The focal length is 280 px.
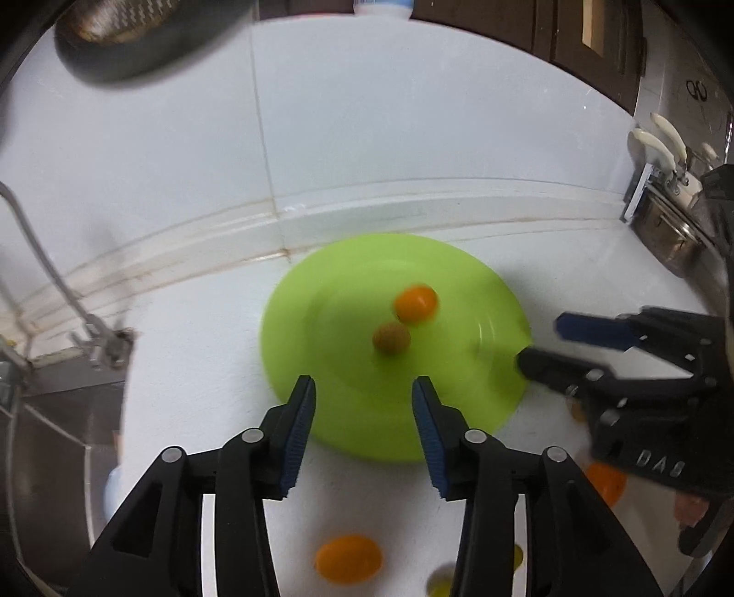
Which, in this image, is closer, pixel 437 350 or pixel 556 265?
pixel 437 350

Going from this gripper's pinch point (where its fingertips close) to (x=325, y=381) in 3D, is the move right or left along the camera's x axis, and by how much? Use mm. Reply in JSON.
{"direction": "left", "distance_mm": 27}

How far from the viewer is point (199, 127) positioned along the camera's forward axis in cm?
18.1

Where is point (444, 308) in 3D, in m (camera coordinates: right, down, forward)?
(0.071, -0.002, 0.242)

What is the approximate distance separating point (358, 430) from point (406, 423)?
0.031 m

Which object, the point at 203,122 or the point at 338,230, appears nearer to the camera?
the point at 203,122

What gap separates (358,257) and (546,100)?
325mm

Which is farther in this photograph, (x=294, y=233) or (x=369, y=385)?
(x=294, y=233)

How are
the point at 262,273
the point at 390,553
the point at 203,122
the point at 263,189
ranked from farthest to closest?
the point at 262,273, the point at 263,189, the point at 203,122, the point at 390,553

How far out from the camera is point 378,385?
19.6 cm

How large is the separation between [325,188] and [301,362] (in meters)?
0.181

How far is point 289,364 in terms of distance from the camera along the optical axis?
194 millimetres

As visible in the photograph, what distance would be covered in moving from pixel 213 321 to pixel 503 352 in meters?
0.256

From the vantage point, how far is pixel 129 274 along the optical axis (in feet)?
0.805

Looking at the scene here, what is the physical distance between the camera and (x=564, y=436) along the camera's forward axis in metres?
0.165

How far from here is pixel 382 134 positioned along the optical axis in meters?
0.241

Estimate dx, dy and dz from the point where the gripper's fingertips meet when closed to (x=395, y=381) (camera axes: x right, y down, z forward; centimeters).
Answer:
(2.3, 1.6, 6.8)

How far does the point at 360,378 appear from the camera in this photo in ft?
0.656

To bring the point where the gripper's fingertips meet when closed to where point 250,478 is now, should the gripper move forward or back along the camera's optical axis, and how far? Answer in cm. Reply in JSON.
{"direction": "back", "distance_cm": 7.0}

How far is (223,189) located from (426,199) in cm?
22.1

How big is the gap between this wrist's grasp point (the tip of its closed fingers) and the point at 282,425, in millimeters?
52

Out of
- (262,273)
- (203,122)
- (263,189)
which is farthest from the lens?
(262,273)

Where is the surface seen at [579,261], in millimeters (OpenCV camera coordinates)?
(300, -69, 304)

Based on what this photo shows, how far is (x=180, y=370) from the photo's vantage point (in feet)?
0.672

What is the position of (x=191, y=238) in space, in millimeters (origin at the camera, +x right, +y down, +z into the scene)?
(-184, -78, 255)

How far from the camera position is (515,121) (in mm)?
249

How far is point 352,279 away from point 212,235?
15.7cm
